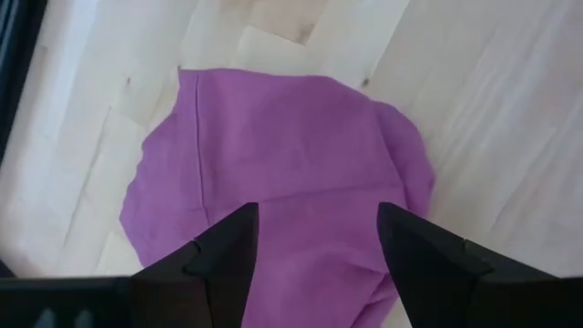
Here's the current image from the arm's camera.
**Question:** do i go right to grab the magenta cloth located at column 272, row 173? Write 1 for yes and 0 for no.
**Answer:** 0

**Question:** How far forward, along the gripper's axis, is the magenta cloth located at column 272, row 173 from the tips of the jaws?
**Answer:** 55 mm.

